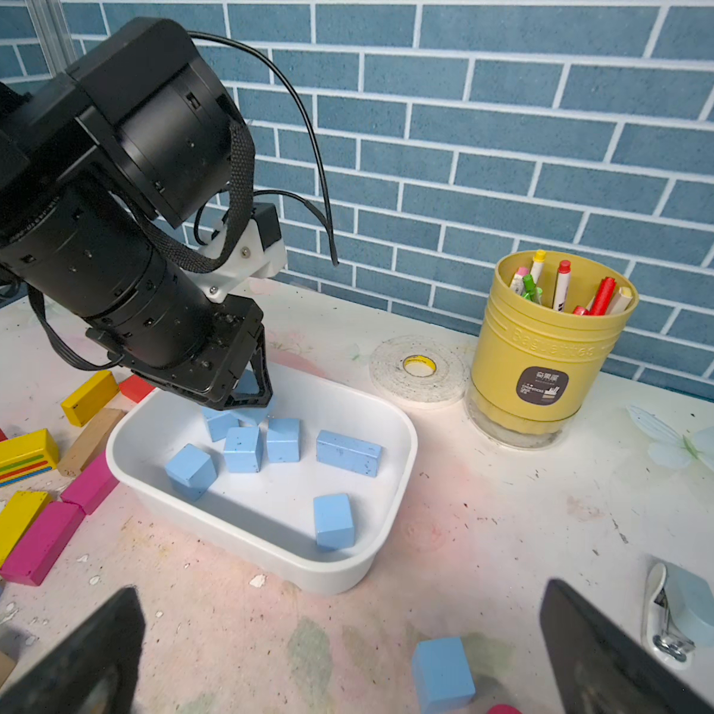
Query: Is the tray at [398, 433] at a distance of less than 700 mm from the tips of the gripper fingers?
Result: yes
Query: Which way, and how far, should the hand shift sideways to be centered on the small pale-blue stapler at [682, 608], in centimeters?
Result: Something like 23.4 cm right.
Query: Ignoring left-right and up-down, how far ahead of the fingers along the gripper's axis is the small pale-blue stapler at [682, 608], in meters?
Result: 0.114 m ahead.
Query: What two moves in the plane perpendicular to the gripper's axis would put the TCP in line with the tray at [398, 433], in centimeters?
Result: Move the gripper 5.9 cm right and 12.8 cm down.
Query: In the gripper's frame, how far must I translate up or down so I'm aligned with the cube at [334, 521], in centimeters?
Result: Move the gripper 15.9 cm down.
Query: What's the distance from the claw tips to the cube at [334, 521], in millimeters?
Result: About 238 mm straight-line.
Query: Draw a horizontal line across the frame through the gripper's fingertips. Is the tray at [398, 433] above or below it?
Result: The tray at [398, 433] appears above the gripper's fingertips in the frame.
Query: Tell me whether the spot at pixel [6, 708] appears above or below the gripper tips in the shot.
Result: In the shot, the spot at pixel [6, 708] is below the gripper tips.
